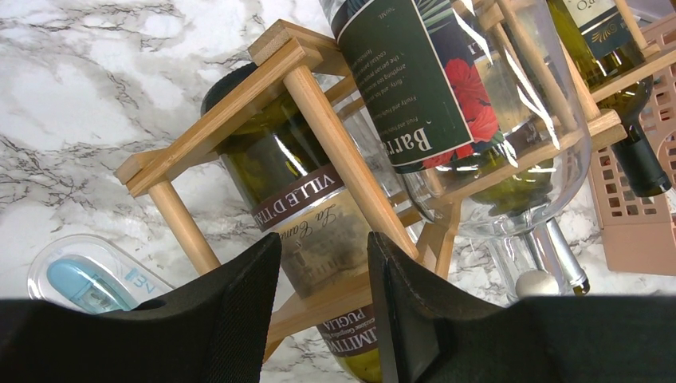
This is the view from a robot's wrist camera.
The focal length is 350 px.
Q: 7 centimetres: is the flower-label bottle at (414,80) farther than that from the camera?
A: yes
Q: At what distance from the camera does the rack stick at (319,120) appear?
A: Around 15.9 centimetres.
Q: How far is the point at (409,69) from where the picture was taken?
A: Roughly 14.8 centimetres.
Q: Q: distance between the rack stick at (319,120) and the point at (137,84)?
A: They're about 27.3 centimetres apart.
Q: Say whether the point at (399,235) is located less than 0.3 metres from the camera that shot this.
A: yes
